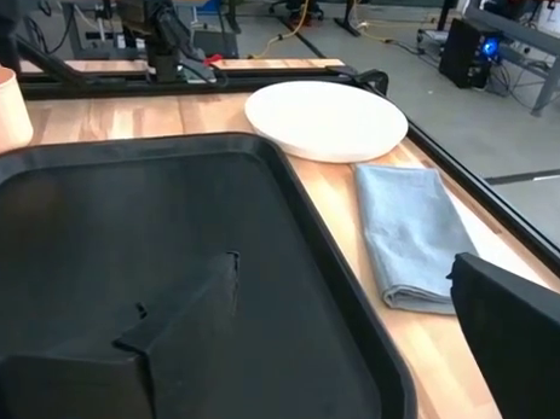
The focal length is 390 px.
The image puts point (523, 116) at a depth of 297 cm.
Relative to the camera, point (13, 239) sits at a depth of 41 cm.
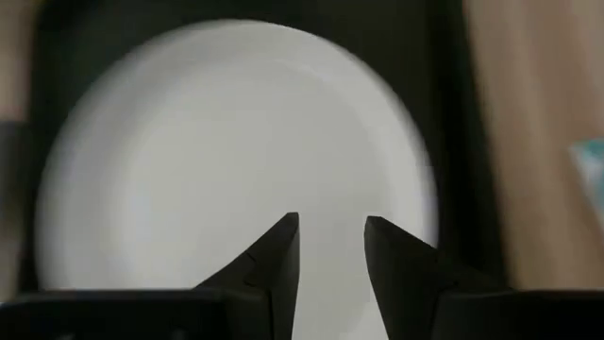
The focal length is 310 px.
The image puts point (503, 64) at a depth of 21 cm.
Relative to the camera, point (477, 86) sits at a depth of 19 cm.
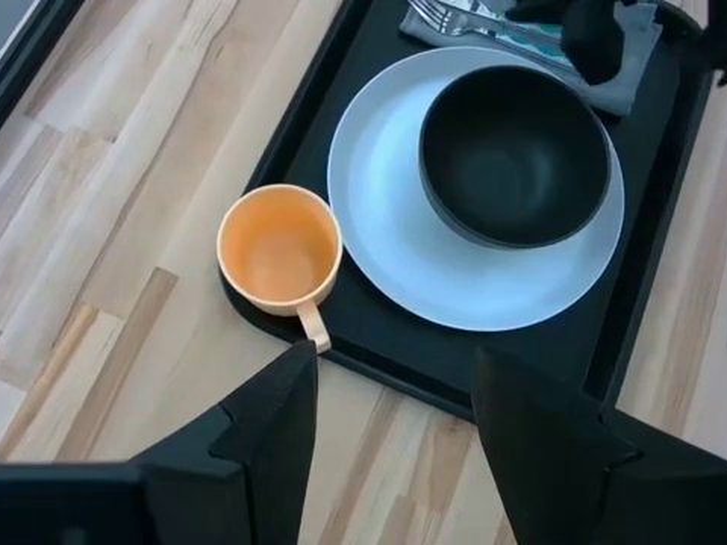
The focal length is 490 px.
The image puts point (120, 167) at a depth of 43 cm.
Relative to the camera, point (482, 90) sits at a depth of 43 cm.
